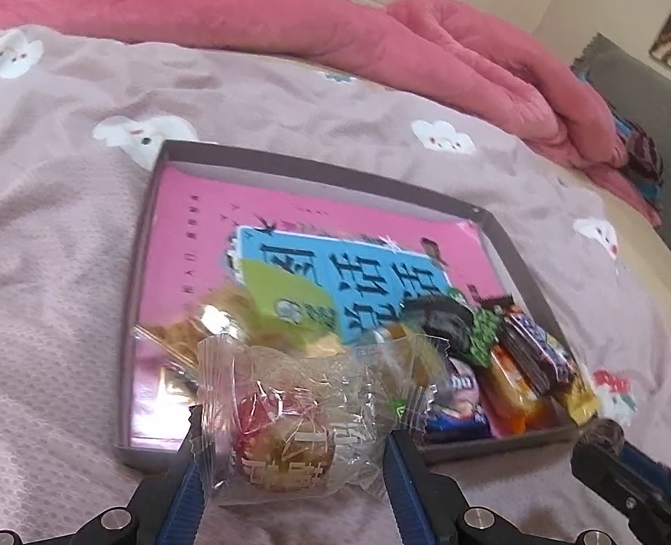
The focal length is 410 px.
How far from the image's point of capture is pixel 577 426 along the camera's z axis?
0.742 ft

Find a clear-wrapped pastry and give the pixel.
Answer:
[290, 433]

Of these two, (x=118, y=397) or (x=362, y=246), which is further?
(x=362, y=246)

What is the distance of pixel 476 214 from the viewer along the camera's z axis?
38.2 centimetres

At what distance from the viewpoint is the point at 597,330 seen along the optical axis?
375 millimetres

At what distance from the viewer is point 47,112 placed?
0.929 feet

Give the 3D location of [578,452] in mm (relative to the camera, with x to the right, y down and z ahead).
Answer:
(119, 80, 158)

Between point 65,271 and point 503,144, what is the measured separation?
565 millimetres

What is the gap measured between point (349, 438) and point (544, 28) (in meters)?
3.239

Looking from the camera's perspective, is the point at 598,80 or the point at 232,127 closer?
the point at 232,127

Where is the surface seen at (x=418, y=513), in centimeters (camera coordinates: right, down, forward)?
(1.9, 5.1, 7.7)

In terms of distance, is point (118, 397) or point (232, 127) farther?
point (232, 127)

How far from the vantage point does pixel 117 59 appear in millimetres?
366

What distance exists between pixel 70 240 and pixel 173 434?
137 millimetres

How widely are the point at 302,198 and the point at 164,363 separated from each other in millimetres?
183

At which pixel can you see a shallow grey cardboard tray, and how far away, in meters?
[310,168], 0.321 meters

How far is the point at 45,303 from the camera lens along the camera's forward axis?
17.9 cm

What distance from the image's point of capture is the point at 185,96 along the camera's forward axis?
1.166 ft

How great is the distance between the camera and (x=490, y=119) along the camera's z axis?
2.601 ft
